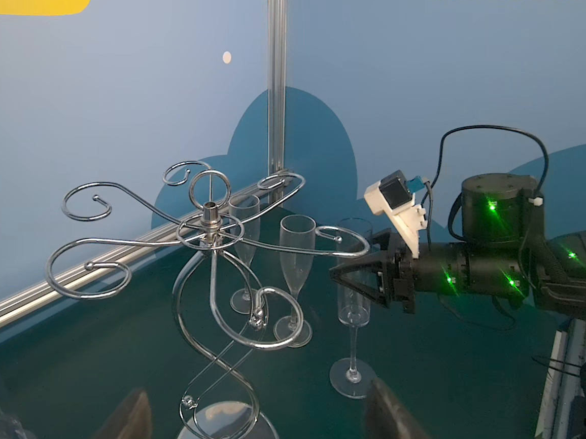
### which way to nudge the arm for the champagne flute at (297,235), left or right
right

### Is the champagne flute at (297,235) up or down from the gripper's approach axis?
Down.

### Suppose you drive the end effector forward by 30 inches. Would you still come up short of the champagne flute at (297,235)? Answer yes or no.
No.

